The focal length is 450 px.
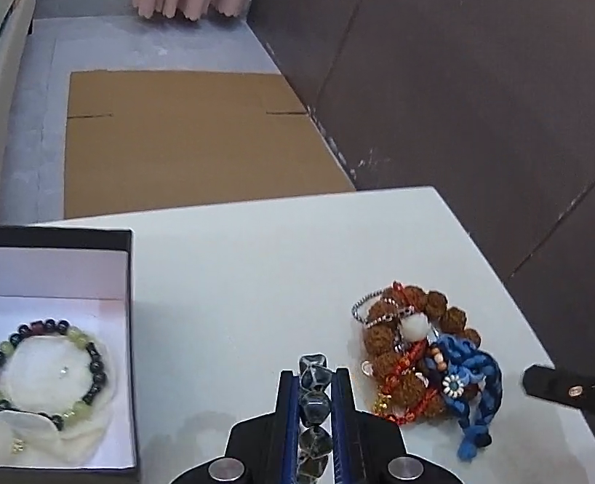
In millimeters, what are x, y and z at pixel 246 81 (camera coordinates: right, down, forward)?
(-162, -508, 1345)

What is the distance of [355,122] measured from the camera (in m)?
1.112

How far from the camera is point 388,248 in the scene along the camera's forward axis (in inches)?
13.41

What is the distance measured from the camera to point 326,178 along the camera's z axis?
112.4 centimetres

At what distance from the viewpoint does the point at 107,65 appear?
1.211 m

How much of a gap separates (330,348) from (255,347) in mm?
47

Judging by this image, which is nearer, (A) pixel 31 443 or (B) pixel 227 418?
(A) pixel 31 443

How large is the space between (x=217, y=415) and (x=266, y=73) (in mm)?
1364

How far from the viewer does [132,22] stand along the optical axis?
56.81 inches

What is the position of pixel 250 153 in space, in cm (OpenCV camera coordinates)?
(-11.7, -22.0, 110.2)

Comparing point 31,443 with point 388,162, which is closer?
point 31,443

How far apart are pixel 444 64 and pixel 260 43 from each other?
944mm

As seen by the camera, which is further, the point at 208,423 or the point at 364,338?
the point at 364,338

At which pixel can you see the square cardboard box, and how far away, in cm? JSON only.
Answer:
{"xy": [20, 481], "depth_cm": 13.1}

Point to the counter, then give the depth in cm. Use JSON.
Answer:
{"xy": [238, 270], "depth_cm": 28.6}

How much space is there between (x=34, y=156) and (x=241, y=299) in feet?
2.871

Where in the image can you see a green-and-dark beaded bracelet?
(44, 368)

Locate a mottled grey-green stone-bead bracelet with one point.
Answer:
(314, 408)

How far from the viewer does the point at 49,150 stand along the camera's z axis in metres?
0.916

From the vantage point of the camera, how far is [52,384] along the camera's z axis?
0.196m

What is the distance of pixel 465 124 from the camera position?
79.9 cm
